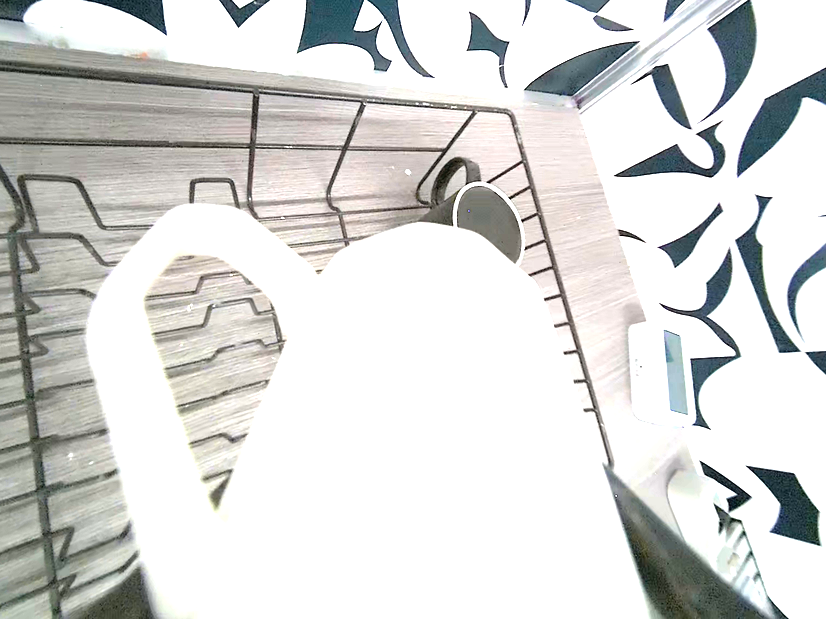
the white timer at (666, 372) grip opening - 8.8 cm
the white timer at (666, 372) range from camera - 52.6 cm
